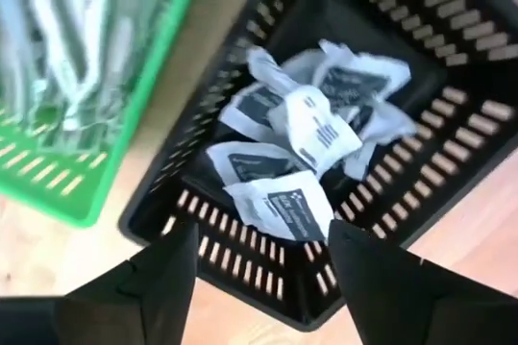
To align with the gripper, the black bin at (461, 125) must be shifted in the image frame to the left.
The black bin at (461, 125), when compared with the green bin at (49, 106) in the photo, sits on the right.
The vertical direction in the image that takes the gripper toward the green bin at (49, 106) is up.
